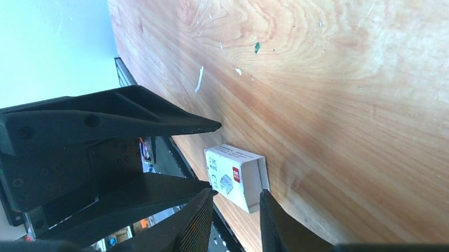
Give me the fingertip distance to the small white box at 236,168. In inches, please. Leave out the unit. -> 0.7
